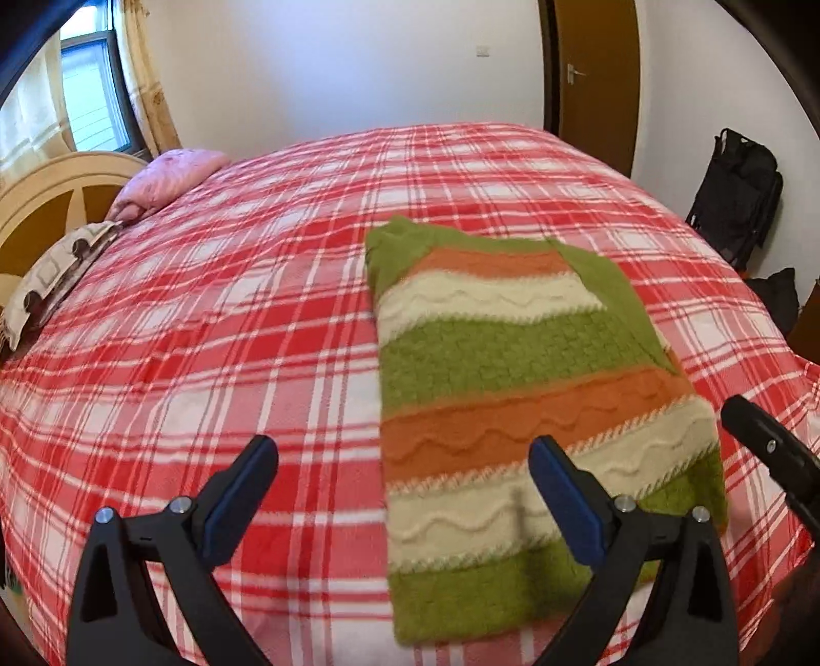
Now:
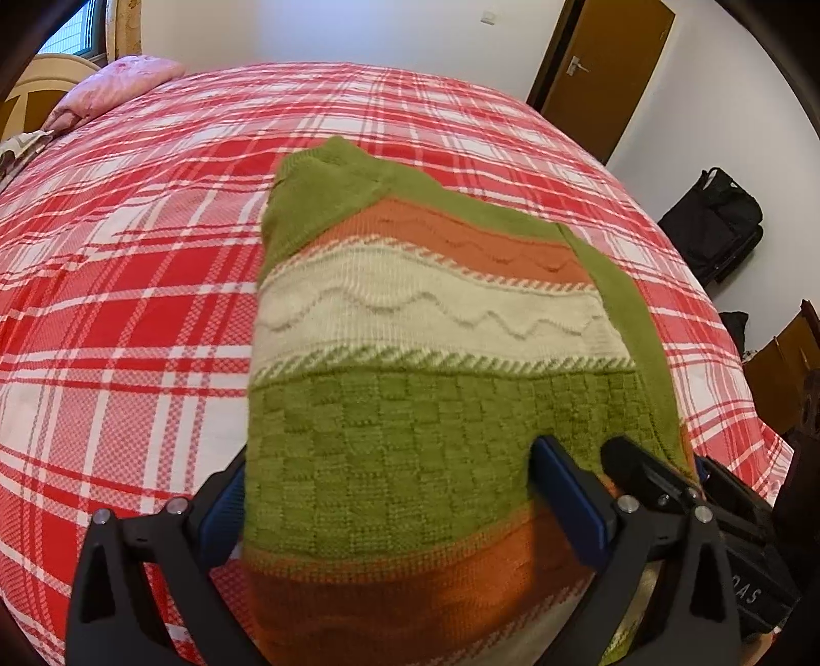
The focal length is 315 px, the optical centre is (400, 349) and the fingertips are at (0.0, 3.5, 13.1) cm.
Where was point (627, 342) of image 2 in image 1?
[602, 299]
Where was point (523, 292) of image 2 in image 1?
[522, 283]
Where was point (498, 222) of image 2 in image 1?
[503, 248]
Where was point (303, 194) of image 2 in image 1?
[387, 253]
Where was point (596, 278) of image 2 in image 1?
[576, 267]
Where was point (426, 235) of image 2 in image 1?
[459, 264]
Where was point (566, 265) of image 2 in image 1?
[551, 263]
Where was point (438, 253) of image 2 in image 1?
[467, 272]
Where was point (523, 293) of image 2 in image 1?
[522, 283]
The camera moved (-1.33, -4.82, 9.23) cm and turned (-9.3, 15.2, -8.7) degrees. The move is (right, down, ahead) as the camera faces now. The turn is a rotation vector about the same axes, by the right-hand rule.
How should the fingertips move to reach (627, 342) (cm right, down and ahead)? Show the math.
In image 1: (602, 299)
Lens distortion: large, but it has little effect on this depth
With the camera's turn undone = (602, 299) rotated by (9.3, -15.2, 8.7) degrees = (511, 277)
Shift in x = 511 − 627 = -116 px
Pixels from centre = 511 − 400 = 111 px
Depth = (focal length × move right − pixels from centre × move ahead) ÷ shift = (315 × (-1.33) − 111 × 9.23) ÷ (-116) = (-418.95 − 1024.53) ÷ (-116) = -1443.48 ÷ (-116) = 12.4 cm
Right of the camera ≈ 11.0 cm
Down from the camera ≈ -0.4 cm
Offset = (right, down, depth) − fingertips = (11.0, -0.4, 12.4) − (0.0, 3.5, 13.1) = (11.0, -3.9, -0.7) cm
Between the fingers? no
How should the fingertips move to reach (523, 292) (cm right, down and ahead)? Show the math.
In image 1: (522, 283)
Lens distortion: too large to triangulate
Depth ≈ 12.1 cm
Right of the camera ≈ 5.1 cm
Down from the camera ≈ -2.3 cm
Offset = (right, down, depth) − fingertips = (5.1, -2.3, 12.1) − (0.0, 3.5, 13.1) = (5.1, -5.8, -1.0) cm
Between the fingers? no
